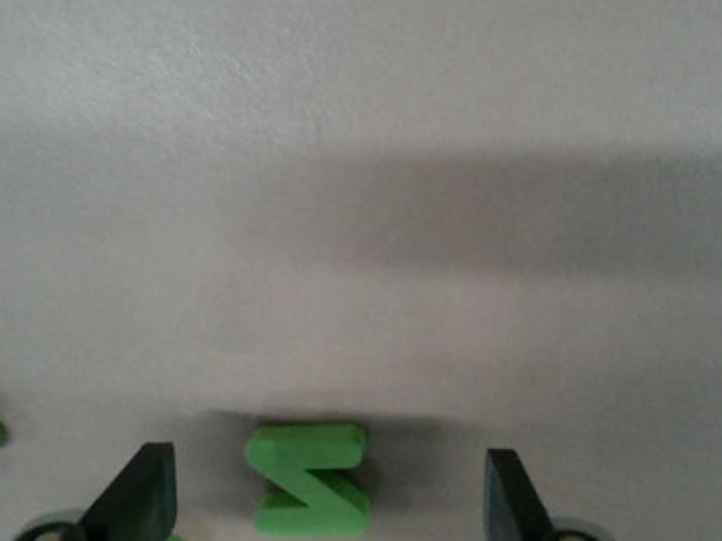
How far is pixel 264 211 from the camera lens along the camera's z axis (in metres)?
0.161

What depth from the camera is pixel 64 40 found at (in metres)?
0.157

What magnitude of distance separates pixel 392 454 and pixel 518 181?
0.268 feet

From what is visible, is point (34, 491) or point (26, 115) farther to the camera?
point (34, 491)

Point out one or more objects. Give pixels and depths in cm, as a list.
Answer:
- green Z-shaped letter (311, 475): 16.7 cm

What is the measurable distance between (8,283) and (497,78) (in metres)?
0.143

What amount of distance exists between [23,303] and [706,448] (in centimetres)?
19.2

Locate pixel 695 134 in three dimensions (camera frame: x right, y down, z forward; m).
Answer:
(0.082, -0.034, 0.148)

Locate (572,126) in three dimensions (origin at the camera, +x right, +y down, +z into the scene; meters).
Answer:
(0.052, -0.036, 0.151)

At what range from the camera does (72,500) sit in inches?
7.24

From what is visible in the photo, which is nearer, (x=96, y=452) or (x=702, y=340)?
(x=702, y=340)

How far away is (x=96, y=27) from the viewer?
0.510ft

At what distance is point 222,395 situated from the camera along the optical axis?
0.173 metres

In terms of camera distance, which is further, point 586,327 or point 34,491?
point 34,491

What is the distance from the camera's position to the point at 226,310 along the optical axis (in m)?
0.168

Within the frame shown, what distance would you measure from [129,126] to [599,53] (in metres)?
0.120

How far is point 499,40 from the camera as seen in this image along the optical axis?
0.148m

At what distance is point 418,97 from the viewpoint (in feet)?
0.500
